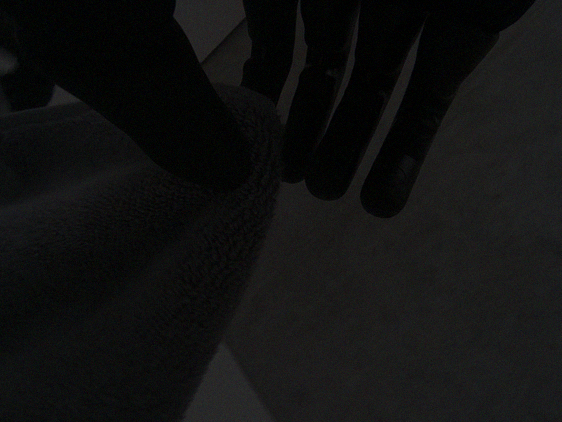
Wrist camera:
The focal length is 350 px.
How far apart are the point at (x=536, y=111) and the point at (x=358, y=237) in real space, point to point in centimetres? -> 38.8 centimeters.
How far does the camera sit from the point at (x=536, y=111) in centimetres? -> 61.4 centimeters.
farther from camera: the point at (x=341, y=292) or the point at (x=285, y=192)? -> The point at (x=285, y=192).
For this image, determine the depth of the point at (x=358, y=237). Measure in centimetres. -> 67.5 centimeters.
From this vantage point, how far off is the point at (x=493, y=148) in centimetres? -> 62.5 centimeters.
